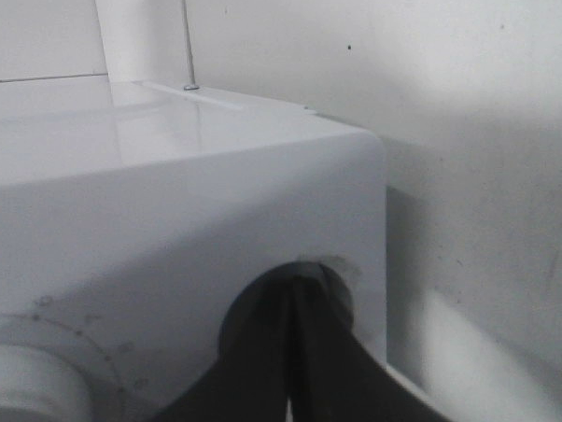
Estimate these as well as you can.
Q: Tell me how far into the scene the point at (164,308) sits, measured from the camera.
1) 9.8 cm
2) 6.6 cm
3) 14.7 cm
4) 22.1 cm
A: 1
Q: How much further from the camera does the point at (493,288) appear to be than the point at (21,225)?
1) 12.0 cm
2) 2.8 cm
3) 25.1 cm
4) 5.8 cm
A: 2
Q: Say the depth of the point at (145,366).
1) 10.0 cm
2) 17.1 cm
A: 1
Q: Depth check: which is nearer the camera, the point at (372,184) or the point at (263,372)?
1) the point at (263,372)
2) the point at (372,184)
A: 1
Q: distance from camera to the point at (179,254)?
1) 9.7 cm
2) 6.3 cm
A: 1
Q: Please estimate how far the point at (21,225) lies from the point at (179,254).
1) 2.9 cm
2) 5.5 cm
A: 1
